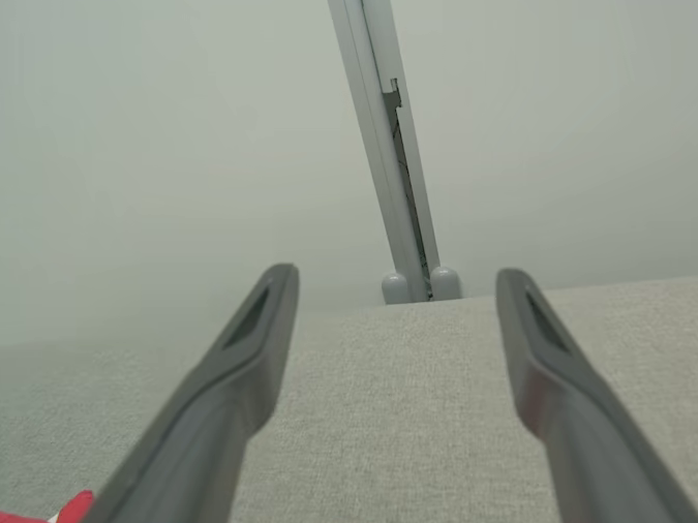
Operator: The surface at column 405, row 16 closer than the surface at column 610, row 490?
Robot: No.
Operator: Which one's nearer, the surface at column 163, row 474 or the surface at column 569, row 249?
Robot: Between the surface at column 163, row 474 and the surface at column 569, row 249, the one closer to the camera is the surface at column 163, row 474.
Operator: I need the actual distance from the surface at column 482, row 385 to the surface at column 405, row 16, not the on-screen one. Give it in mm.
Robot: From the surface at column 482, row 385 to the surface at column 405, row 16 it is 433 mm.
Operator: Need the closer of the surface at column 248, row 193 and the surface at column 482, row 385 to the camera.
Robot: For the surface at column 248, row 193 versus the surface at column 482, row 385, closer to the camera is the surface at column 482, row 385.
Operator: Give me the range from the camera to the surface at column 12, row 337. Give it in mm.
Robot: The camera's distance to the surface at column 12, row 337 comes out to 988 mm.
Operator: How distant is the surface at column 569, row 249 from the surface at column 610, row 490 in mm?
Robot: The direct distance between the surface at column 610, row 490 and the surface at column 569, row 249 works out to 629 mm.
